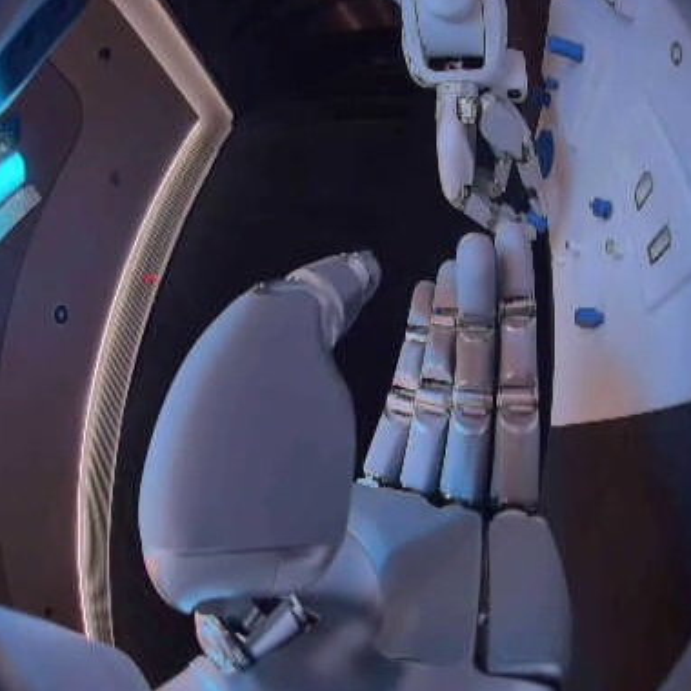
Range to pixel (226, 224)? approximately 1.193 metres
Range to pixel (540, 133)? approximately 0.280 metres
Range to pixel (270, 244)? approximately 1.040 metres
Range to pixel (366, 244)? approximately 0.876 metres
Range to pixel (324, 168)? approximately 1.057 metres
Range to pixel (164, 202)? approximately 1.237 metres
